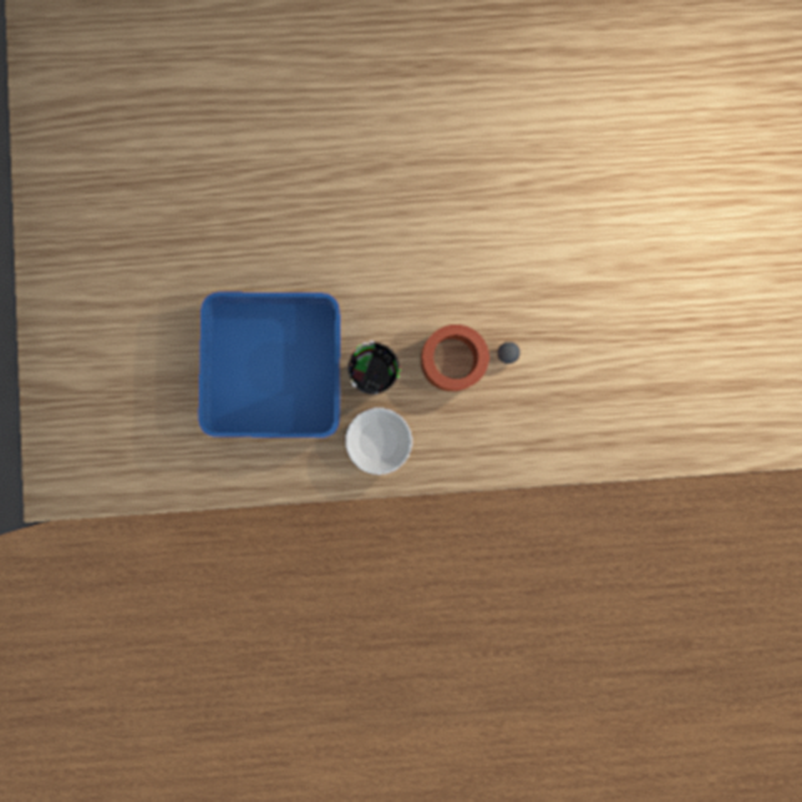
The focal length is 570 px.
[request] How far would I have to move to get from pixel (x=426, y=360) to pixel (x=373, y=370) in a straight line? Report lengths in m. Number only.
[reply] 0.100
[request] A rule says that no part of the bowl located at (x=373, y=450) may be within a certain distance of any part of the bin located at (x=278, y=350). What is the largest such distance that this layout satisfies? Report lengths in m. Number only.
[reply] 0.019
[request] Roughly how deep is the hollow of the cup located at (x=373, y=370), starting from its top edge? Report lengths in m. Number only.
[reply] 0.122
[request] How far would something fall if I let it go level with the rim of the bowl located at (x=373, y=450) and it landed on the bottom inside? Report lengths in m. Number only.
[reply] 0.036
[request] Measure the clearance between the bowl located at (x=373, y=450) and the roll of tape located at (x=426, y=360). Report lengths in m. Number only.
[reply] 0.081
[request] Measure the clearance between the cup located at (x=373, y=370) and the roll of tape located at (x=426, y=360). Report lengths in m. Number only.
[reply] 0.051
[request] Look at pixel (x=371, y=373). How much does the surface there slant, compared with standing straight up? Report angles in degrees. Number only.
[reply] 90
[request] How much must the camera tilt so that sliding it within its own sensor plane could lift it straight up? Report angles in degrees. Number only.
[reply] 85
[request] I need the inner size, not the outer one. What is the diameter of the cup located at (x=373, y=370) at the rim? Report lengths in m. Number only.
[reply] 0.079
